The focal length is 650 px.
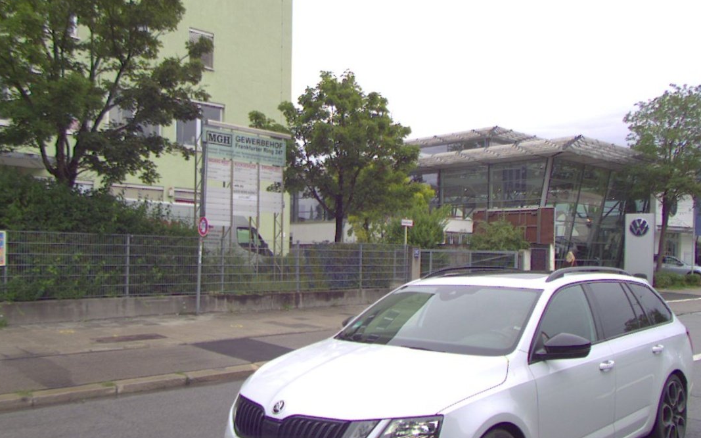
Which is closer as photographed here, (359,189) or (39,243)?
(39,243)

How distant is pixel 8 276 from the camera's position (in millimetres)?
11394

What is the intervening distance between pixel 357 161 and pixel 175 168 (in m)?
9.70

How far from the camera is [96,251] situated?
12724 millimetres

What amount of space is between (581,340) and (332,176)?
1440 centimetres

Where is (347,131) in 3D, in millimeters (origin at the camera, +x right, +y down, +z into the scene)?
(-125, -2420, 19117)

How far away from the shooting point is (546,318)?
422 cm

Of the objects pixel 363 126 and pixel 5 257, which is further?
pixel 363 126

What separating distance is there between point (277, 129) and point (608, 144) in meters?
22.5

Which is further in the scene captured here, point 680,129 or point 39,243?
point 680,129

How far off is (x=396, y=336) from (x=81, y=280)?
31.4ft

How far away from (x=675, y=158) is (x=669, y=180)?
1.60 meters

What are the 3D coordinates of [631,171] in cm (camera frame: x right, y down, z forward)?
(1564, -252, 3931)

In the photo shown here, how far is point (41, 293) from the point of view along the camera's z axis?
448 inches

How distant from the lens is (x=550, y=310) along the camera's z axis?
4391 millimetres

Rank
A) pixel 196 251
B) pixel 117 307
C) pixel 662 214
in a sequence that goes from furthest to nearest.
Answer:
pixel 662 214 → pixel 196 251 → pixel 117 307

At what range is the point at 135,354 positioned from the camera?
29.9 feet

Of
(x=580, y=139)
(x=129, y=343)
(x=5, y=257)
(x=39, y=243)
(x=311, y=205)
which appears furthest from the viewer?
(x=311, y=205)

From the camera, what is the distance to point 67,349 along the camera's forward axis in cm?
897

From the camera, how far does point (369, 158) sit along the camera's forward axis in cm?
1734

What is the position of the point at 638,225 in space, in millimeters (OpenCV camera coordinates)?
(14841, 398, 36178)

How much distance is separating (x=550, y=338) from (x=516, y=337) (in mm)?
244

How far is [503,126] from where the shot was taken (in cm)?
5071
